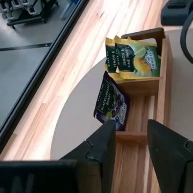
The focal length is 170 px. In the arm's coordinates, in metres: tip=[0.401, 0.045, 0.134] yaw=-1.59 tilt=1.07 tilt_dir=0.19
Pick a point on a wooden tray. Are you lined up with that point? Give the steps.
Wooden tray: at (164, 64)
Going straight down, the gripper lands at: (165, 179)
Gap right in the picture ≈ 0.030 m
Gap up in the picture ≈ 0.131 m
Picture right, in the arm's axes = (cos(yaw), sin(yaw)) = (cos(-1.59), sin(-1.59)) = (-0.019, -1.000)
Picture up, in the arm's axes = (-sin(yaw), cos(yaw)) = (1.000, -0.019)
Move = gap right × picture right + gap up × picture up = 0.030 × (-0.019, -1.000) + 0.131 × (1.000, -0.019) = (0.130, -0.032) m
New position = tip + move = (0.401, 0.045) + (0.130, -0.032) = (0.531, 0.013) m
Length of the move = √(0.130² + (-0.032)²) = 0.134 m
Lined up (within 0.02 m)? 0.134 ≥ 0.02, so no
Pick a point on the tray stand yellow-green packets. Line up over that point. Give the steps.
Tray stand yellow-green packets: at (134, 56)
Going straight down, the gripper lands at: (165, 179)
Gap right in the picture ≈ -0.007 m
Gap up in the picture ≈ 0.150 m
Picture right, in the arm's axes = (cos(yaw), sin(yaw)) = (cos(-1.59), sin(-1.59)) = (-0.019, -1.000)
Picture up, in the arm's axes = (-sin(yaw), cos(yaw)) = (1.000, -0.019)
Move = gap right × picture right + gap up × picture up = -0.007 × (-0.019, -1.000) + 0.150 × (1.000, -0.019) = (0.150, 0.004) m
New position = tip + move = (0.401, 0.045) + (0.150, 0.004) = (0.551, 0.049) m
Length of the move = √(0.150² + 0.004²) = 0.150 m
Lined up before the move (within 0.02 m)? 0.150 ≥ 0.02, so no
